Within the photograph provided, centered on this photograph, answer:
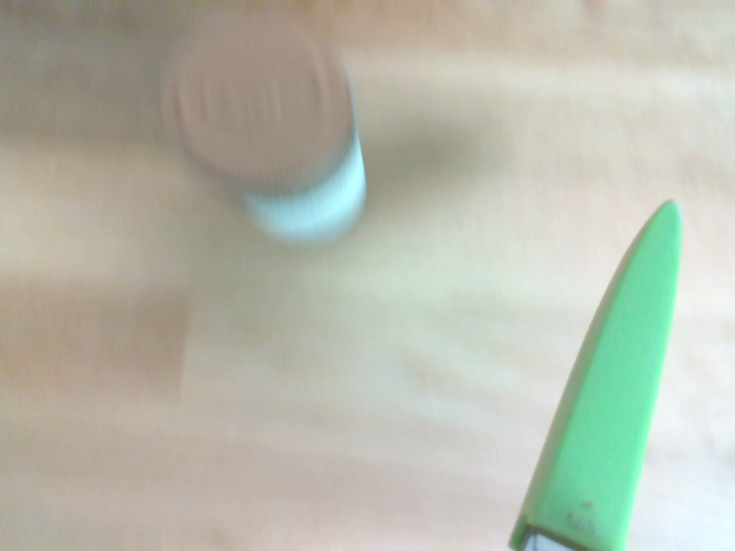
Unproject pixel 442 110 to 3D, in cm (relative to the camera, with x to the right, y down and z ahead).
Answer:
(2.9, -6.3, 27.7)

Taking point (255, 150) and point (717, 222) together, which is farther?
point (717, 222)

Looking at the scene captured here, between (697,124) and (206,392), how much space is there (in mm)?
218

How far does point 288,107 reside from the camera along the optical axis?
0.587 ft

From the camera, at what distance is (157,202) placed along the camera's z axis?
0.914ft

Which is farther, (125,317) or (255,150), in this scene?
(125,317)

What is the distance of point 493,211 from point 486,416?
0.080 m

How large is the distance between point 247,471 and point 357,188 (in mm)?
117

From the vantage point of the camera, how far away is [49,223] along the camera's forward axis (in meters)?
0.280

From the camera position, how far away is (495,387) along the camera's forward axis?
0.270 meters

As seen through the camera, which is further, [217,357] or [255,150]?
[217,357]

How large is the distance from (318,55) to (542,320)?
0.143 metres

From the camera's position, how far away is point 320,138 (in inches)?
7.10

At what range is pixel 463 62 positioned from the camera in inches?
10.95

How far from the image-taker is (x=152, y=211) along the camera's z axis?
0.913 ft

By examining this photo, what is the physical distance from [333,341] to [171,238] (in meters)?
0.076

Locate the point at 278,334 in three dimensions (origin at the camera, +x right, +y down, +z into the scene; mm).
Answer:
(-36, 26, 274)

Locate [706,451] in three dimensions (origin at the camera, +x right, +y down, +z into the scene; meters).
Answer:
(0.128, 0.069, 0.266)

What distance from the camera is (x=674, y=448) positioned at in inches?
10.50

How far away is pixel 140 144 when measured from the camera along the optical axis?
11.03 inches

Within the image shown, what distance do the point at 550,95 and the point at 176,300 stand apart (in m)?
0.168
